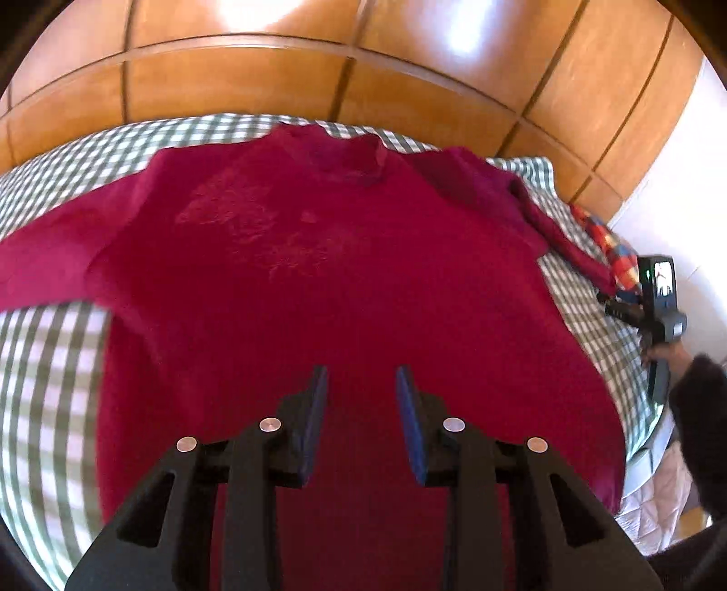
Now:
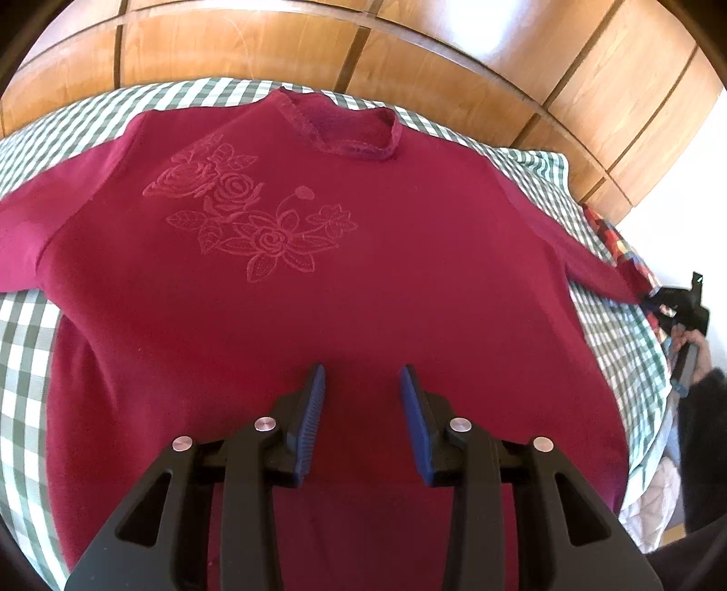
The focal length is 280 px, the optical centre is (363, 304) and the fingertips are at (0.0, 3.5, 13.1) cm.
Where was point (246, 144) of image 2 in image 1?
[256, 177]
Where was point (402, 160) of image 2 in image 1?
[390, 181]
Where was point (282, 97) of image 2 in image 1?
[283, 134]
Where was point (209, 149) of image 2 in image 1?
[225, 183]
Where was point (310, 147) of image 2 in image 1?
[311, 176]
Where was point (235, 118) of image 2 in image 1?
[243, 154]
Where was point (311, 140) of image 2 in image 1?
[311, 170]
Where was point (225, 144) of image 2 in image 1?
[238, 177]
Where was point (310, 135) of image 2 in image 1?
[310, 166]
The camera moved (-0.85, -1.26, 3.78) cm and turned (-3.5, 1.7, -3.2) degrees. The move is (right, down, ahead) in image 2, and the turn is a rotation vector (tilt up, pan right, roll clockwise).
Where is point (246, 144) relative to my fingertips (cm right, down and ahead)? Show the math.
Same point in image 1: (256, 177)
Lens distortion: too large to triangulate
Depth ≈ 15.5 cm
Right of the camera ≈ -8.0 cm
Down from the camera ≈ -10.9 cm
Offset = (right, down, depth) - fingertips = (-8.0, -10.9, 15.5) - (0.0, 3.5, 13.1) = (-8.0, -14.4, 2.4) cm
Between the fingers? no
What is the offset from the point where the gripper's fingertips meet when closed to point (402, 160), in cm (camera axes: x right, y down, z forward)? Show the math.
Same point in image 1: (390, 181)
Lens distortion: too large to triangulate
Depth ≈ 21.0 cm
Right of the camera ≈ 3.3 cm
Down from the camera ≈ -12.1 cm
Offset = (right, down, depth) - fingertips = (3.3, -12.1, 21.0) - (0.0, 3.5, 13.1) = (3.3, -15.6, 7.9) cm
Between the fingers? no
